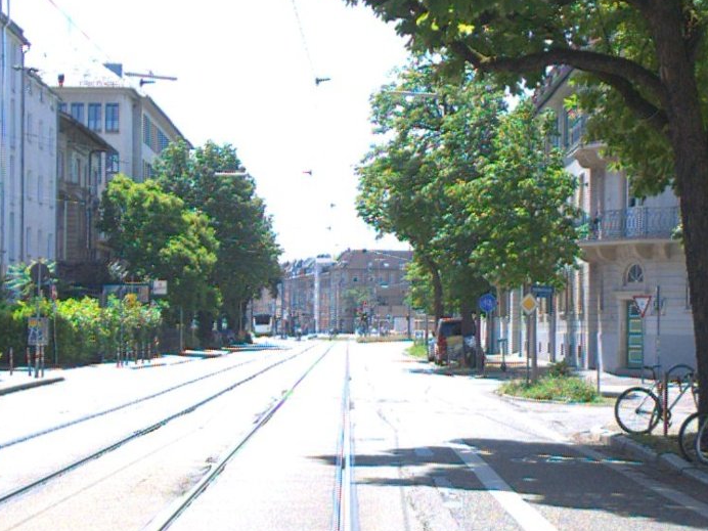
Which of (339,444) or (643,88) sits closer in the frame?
(339,444)

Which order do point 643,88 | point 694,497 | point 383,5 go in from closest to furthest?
point 694,497
point 643,88
point 383,5

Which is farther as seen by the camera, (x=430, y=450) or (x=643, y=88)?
(x=643, y=88)

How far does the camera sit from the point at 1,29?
8035 cm

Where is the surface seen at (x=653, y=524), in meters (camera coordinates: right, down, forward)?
(2.36, 1.94, 12.89)

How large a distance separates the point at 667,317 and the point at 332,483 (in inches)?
1651

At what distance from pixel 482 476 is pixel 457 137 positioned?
4704 cm

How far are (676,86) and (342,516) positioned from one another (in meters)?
10.1

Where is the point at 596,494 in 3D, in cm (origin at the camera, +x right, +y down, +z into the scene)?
(223, 200, 1502)

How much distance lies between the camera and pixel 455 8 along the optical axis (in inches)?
901

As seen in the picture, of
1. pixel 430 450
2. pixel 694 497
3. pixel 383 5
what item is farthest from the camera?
pixel 383 5

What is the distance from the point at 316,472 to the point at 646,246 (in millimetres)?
41124

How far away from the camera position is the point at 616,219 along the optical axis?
58448 millimetres

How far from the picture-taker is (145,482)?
50.8 feet

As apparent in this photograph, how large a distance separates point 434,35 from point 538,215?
18.9 metres

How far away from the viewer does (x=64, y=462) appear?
1789 centimetres

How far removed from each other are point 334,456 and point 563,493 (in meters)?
4.49

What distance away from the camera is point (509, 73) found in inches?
941

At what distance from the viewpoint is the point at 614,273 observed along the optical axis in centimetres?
5840

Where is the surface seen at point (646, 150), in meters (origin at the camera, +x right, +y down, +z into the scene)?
(4.59, -1.72, 25.95)

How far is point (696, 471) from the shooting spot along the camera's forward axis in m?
18.2

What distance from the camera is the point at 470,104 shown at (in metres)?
62.7
